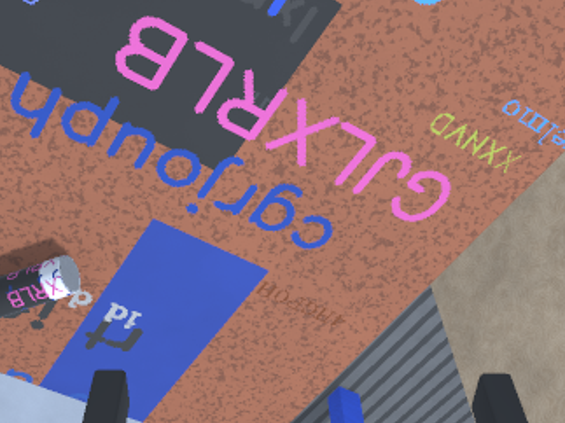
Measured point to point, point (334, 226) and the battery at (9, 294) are 151 mm apart.
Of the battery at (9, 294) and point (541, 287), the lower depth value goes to the battery at (9, 294).
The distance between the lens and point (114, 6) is 255 mm.
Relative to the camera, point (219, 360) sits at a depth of 377 mm.
